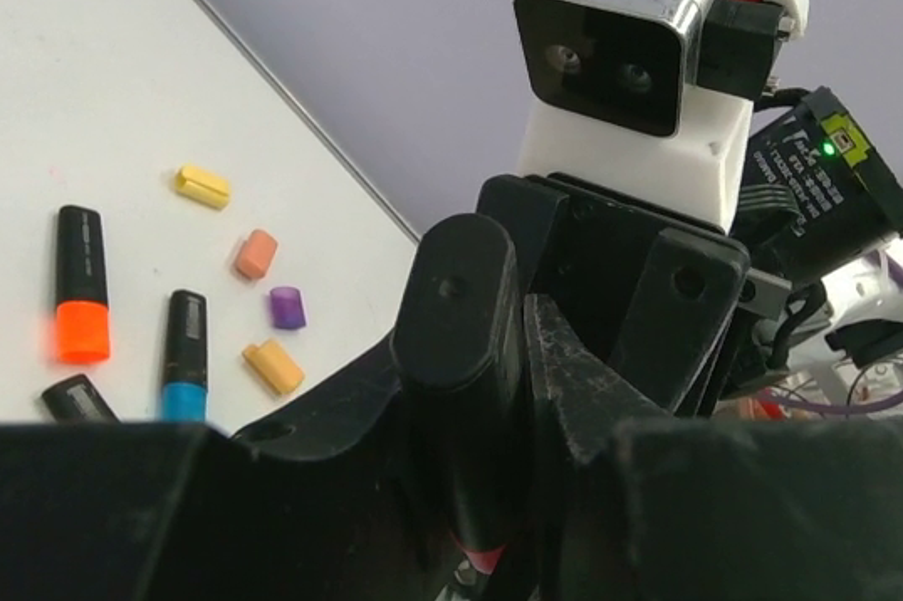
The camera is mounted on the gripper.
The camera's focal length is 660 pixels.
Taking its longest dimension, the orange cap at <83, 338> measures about 3.6cm.
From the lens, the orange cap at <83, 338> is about 36.5cm away.
